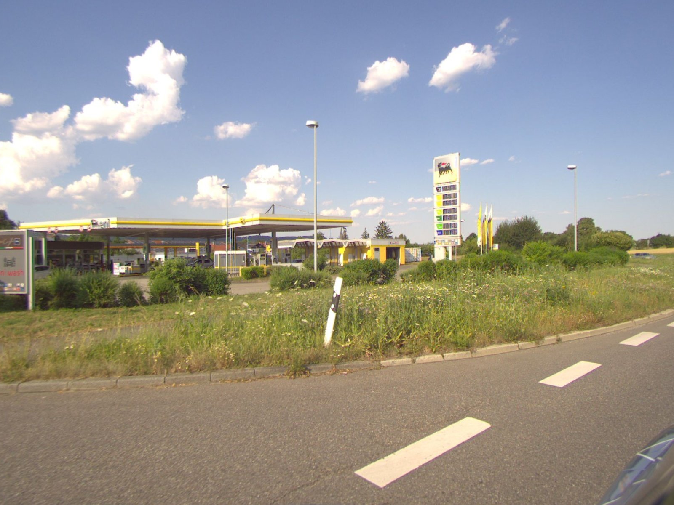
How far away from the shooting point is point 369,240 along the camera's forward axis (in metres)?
69.1

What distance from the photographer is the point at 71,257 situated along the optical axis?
56767 millimetres

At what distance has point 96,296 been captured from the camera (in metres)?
11.0

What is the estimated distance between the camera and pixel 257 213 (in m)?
39.1

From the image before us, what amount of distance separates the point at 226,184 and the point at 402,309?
1270 inches

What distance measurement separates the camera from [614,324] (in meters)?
8.27

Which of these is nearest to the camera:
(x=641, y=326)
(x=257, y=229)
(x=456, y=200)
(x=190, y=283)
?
(x=641, y=326)

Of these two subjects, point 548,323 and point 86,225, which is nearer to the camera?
point 548,323

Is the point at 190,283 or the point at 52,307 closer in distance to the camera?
the point at 52,307

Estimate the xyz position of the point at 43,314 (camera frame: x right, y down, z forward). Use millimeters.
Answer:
(-6675, 1347, 9171)

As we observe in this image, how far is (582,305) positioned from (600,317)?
69 cm

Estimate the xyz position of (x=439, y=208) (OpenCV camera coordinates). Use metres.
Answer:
(5.79, -2.44, 24.09)

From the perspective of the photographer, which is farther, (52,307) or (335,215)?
(335,215)

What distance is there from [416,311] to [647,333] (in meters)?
4.35

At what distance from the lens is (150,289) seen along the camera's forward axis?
12.5 m

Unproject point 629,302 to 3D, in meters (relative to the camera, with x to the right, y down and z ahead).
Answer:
(6.61, 1.08, 9.85)

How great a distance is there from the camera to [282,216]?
40238mm

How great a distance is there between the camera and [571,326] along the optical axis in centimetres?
769

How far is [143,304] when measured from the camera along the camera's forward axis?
12026 millimetres

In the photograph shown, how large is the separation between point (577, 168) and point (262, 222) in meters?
26.3

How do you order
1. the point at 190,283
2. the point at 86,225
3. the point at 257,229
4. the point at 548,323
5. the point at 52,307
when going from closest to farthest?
the point at 548,323
the point at 52,307
the point at 190,283
the point at 86,225
the point at 257,229

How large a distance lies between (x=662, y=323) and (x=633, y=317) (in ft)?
1.98

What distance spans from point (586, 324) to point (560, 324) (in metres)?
0.62
